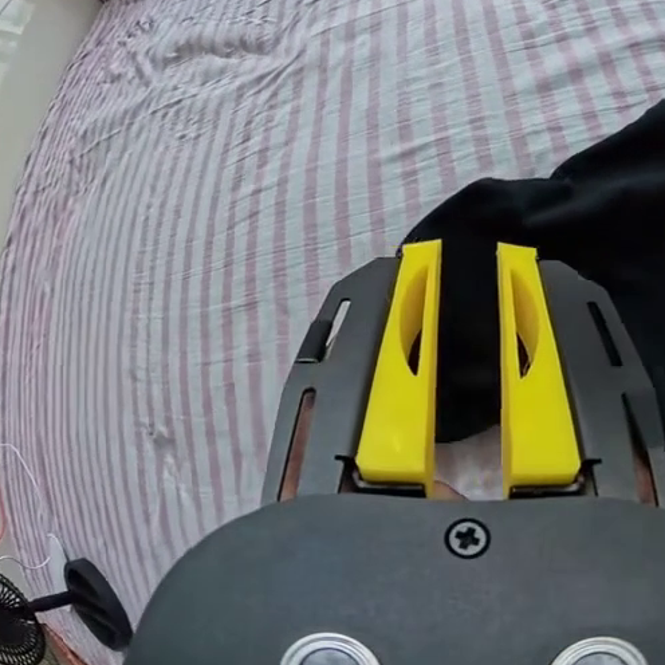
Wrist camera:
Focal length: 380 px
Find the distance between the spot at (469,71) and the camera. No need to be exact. around 0.33 m
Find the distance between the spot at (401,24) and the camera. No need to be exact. around 0.38 m
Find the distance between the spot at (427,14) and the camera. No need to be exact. around 0.36 m
